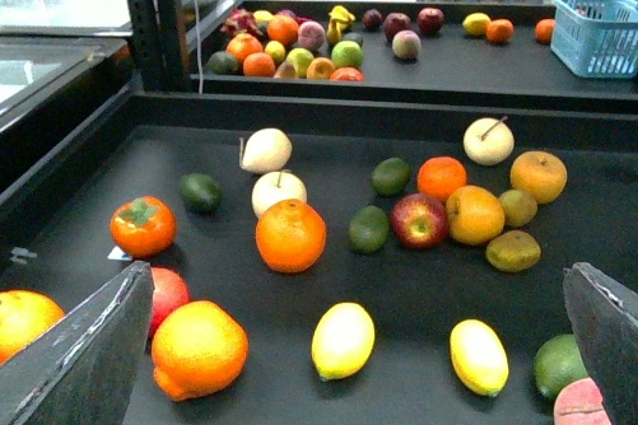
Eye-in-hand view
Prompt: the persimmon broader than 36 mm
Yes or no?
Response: Yes.

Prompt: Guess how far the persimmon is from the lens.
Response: Estimated at 710 mm.

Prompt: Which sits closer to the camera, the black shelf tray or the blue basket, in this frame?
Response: The black shelf tray is nearer.

